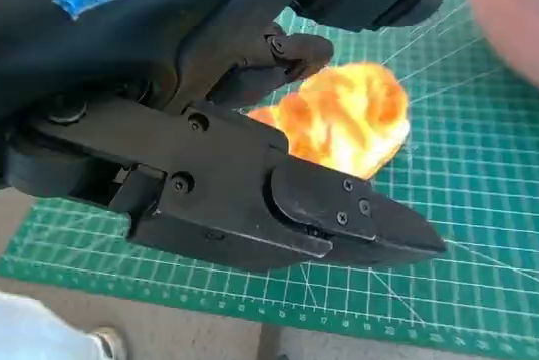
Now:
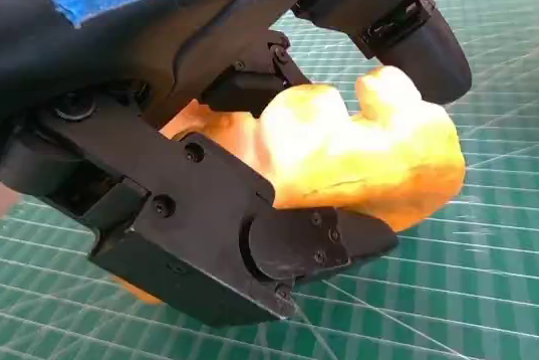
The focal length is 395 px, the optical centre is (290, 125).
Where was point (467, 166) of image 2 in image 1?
[407, 103]
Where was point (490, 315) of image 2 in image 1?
[416, 198]
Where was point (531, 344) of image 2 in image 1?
[435, 211]
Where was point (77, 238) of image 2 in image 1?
hidden
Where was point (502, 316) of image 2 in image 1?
[422, 198]
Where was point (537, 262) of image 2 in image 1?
[445, 167]
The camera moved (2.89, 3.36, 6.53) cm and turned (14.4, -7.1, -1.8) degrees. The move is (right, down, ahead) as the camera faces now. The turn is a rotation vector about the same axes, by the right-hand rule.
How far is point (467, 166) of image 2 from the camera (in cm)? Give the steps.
Match in image 1: (407, 103)
Lens distortion: small
With the camera's turn undone = (407, 103) rotated by (-14.4, 7.1, 1.8) degrees = (465, 210)
Parallax in y = 210 − 166 = 44 px
Pixels from centre = 210 − 125 = 85 px
Depth = (focal length × move down − pixels from centre × move ahead) / parallax = (395 × 3.36 − 85 × 6.53) / 44 = (1327.2 − 555.05) / 44 = 772.15 / 44 = 17.5 cm
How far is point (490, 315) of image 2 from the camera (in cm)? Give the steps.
Match in image 1: (416, 198)
Lens distortion: small
With the camera's turn undone = (416, 198) rotated by (-14.4, 7.1, 1.8) degrees = (482, 321)
Parallax in x = 482 − 490 = -8 px, too small to triangulate
Depth ≈ 12.0 cm
